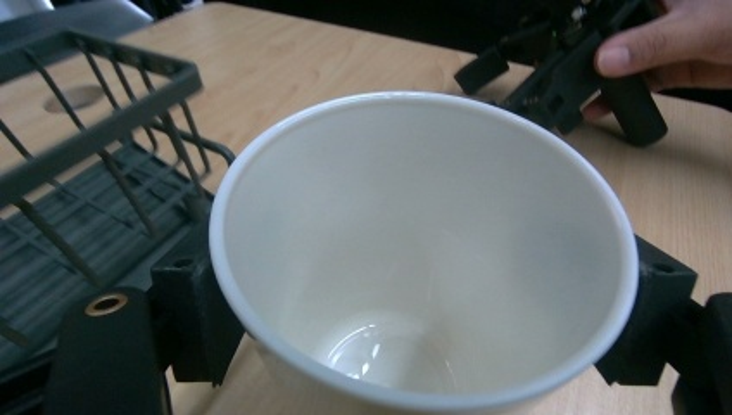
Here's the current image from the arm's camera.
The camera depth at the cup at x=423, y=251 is 4 inches.
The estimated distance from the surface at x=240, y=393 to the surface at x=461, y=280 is 4 inches.
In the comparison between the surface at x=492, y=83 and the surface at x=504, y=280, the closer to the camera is the surface at x=504, y=280.
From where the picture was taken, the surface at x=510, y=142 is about 3 inches away.
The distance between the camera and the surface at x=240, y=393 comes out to 6 inches.
